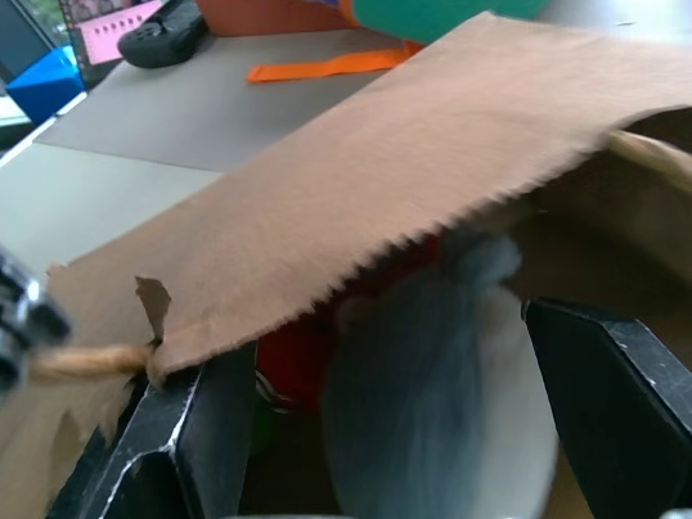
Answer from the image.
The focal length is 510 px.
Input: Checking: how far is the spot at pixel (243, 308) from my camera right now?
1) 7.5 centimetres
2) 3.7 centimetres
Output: 1) 7.5 centimetres
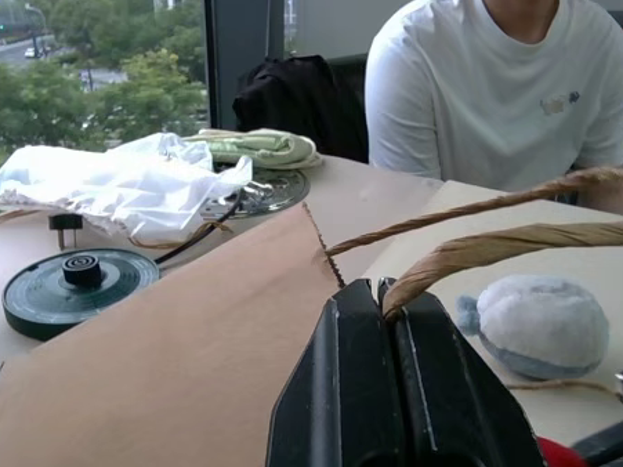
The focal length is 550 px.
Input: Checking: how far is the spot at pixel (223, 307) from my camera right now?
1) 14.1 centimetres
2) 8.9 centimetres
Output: 1) 14.1 centimetres
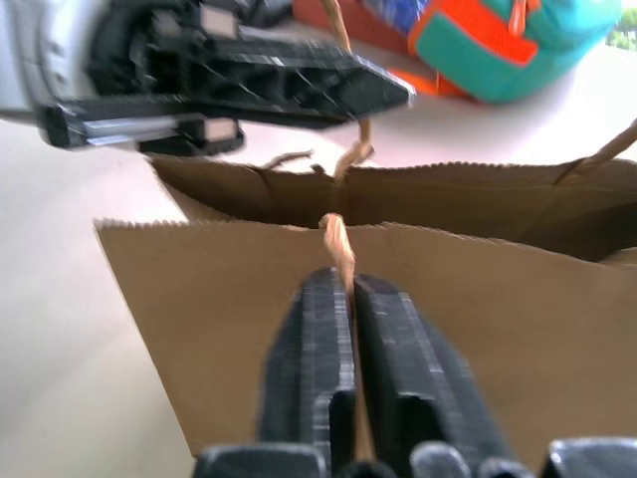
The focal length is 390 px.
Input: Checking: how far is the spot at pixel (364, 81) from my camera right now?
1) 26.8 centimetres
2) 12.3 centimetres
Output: 2) 12.3 centimetres
